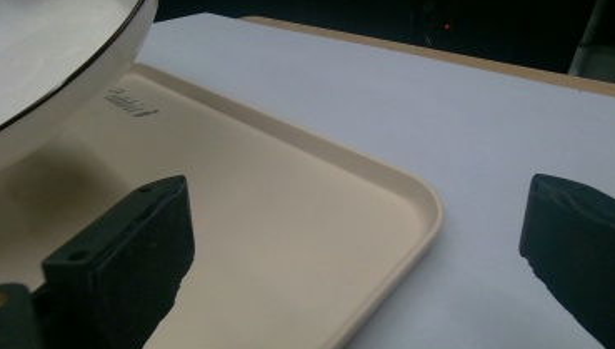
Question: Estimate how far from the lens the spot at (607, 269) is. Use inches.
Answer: 2.6 in

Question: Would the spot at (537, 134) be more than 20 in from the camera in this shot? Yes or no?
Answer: no

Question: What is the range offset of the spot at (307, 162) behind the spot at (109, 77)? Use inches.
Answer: 2.9 in

